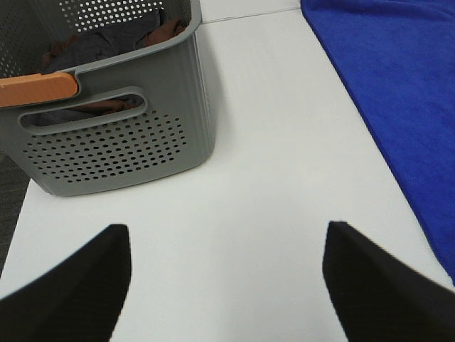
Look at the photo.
vertical error from the gripper's centerline to the orange handle near x=35, y=89, wrist view	up 1.8 cm
fingertip distance (the basket near x=114, y=135)	28.6 cm
the orange handle near x=35, y=89 lateral offset from jaws	left 15.9 cm
fingers to the orange handle near x=35, y=89 forward along the tool axis	20.2 cm
